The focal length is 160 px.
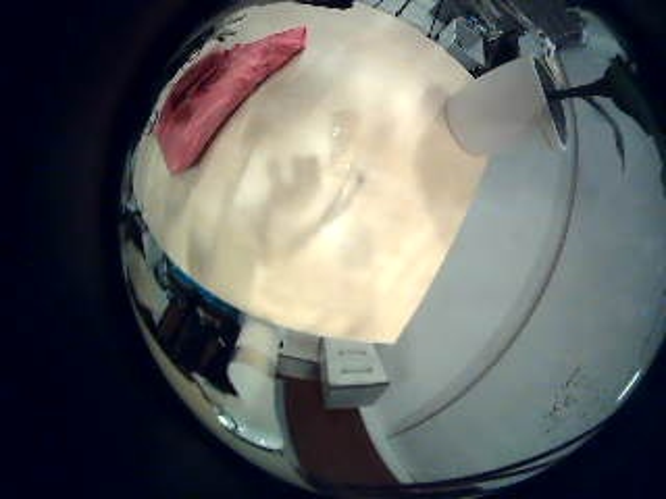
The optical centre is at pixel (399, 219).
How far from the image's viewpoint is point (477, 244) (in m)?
0.772

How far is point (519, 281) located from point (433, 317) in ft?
1.662

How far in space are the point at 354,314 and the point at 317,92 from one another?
0.446 metres

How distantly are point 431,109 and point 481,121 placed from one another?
0.376 ft

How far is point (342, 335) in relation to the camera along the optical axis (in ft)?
1.000

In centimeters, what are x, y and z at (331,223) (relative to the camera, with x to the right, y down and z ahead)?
(-11.7, 0.6, 25.6)

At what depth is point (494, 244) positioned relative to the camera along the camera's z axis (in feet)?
2.277

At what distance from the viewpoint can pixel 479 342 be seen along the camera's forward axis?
1.779 ft

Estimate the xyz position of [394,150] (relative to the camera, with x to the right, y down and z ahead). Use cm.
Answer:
(-1.0, -12.8, 27.4)

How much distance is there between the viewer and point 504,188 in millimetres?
746

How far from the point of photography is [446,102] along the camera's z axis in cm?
29.2

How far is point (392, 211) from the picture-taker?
295 millimetres

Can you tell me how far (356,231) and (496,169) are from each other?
92.9cm

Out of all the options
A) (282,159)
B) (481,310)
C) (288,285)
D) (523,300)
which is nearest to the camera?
(282,159)

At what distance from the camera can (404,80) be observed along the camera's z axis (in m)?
0.249

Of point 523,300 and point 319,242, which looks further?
point 523,300

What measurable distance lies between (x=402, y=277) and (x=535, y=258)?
1.935 feet

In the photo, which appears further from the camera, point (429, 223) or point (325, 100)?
point (429, 223)

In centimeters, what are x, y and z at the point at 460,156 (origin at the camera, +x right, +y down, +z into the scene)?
(14.4, -14.7, 33.6)

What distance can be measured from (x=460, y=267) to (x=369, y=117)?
0.812m

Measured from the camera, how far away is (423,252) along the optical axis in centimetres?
34.4

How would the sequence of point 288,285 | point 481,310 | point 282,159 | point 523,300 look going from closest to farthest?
point 282,159 → point 288,285 → point 523,300 → point 481,310
